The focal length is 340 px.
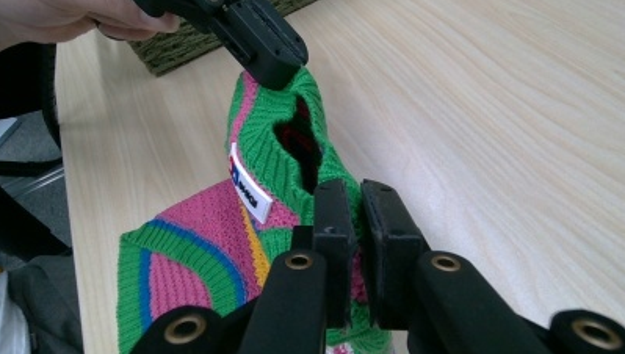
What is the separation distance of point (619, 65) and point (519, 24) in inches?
3.22

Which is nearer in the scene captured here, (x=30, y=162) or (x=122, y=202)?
(x=122, y=202)

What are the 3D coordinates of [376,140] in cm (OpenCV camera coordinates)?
(4.9, -2.8, 25.9)

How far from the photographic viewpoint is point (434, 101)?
268mm

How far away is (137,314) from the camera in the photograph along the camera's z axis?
0.221 m

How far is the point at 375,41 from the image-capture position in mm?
317

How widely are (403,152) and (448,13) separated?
0.165 m

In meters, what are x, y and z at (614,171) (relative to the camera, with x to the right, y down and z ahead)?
(0.192, -0.003, 0.211)

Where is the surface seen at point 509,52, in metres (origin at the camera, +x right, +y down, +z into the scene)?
(0.164, -0.103, 0.279)

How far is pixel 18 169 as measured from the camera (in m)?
1.112

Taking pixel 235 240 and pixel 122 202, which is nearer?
pixel 235 240

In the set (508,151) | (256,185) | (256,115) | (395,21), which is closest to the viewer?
(256,185)

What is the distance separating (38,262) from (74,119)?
158 millimetres

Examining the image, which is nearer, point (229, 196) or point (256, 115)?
point (256, 115)

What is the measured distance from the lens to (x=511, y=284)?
19.0 cm

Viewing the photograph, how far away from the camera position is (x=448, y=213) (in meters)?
0.218

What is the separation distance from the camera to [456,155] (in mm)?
239

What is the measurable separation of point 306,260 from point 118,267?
0.229 meters

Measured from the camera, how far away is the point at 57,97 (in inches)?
14.60

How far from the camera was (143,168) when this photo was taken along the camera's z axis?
0.292 meters

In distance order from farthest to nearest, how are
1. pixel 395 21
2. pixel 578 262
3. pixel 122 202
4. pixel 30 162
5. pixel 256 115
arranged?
1. pixel 30 162
2. pixel 395 21
3. pixel 122 202
4. pixel 578 262
5. pixel 256 115

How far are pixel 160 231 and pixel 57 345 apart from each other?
171 mm

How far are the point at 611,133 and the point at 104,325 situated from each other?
0.362 m
